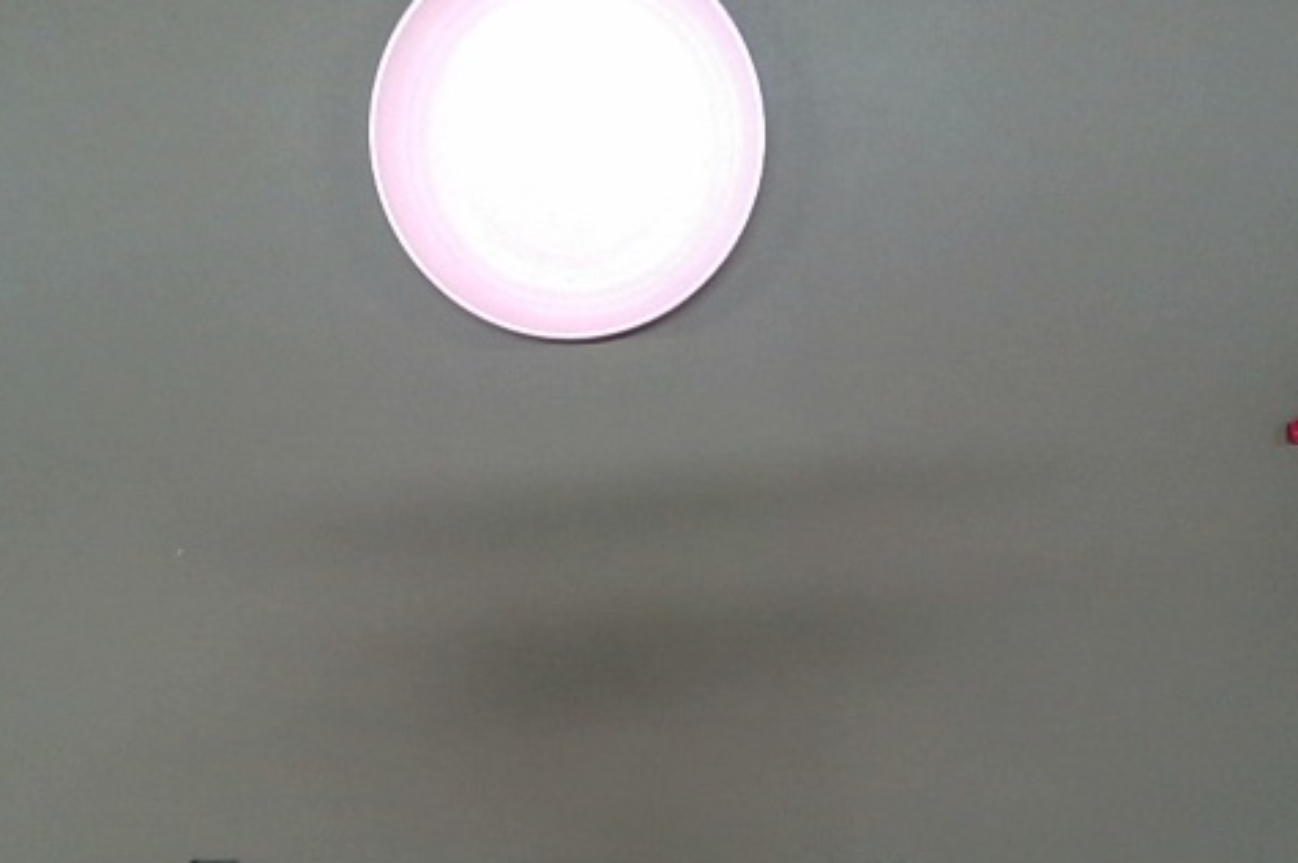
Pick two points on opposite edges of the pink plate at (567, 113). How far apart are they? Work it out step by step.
True span ≈ 19.6 cm
Edge pixels: (370, 132), (763, 132)
Span in pixels = 763 - 370 = 393 px
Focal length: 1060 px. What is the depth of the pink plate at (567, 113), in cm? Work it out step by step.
Distance = focal length × true span / span in pixels = 1060 × 19.6 / 393 = 52.9 cm
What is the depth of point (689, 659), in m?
0.603
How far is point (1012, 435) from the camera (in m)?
0.571
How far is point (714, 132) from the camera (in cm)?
53.0
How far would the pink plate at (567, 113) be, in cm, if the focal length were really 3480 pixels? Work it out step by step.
Distance = focal length × true span / span in pixels = 3480 × 19.6 / 393 = 173.6 cm
